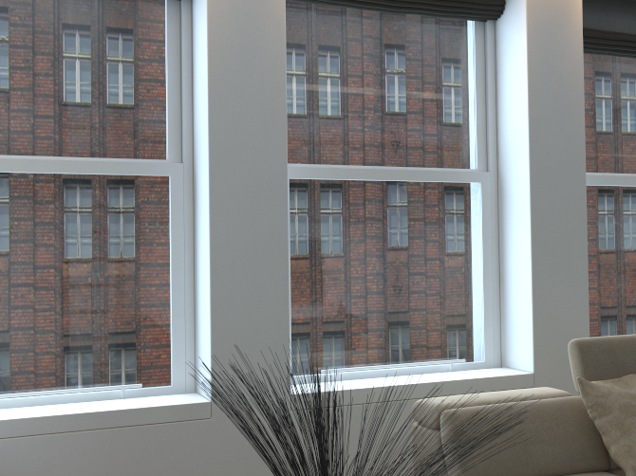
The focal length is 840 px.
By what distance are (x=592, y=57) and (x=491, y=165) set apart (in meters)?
1.10

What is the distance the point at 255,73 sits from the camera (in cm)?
416

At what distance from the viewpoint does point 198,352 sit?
168 inches

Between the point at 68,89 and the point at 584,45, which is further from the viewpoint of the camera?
the point at 584,45

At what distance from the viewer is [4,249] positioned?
405 cm

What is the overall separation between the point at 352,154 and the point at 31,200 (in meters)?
1.71

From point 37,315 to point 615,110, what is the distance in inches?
147

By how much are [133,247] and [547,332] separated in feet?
7.63

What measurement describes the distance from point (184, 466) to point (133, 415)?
0.35 metres

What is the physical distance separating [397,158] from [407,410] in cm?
143

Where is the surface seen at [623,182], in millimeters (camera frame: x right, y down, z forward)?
(1982, -361, 5364)

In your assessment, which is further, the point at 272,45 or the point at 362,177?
the point at 362,177

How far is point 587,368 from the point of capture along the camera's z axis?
12.8 feet

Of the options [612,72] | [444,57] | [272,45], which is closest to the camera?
[272,45]

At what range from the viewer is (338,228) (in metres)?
4.65

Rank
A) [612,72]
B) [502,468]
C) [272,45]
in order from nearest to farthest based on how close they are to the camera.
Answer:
[502,468], [272,45], [612,72]

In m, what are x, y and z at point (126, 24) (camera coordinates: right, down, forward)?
(-0.97, -1.08, 4.31)

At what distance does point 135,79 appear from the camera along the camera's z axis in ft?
14.2

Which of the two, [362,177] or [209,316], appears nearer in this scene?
[209,316]

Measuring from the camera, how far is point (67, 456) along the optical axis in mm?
3812

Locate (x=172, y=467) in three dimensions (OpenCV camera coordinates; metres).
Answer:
(-0.68, 1.07, 3.97)

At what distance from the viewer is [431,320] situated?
15.9ft

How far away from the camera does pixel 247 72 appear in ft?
13.6
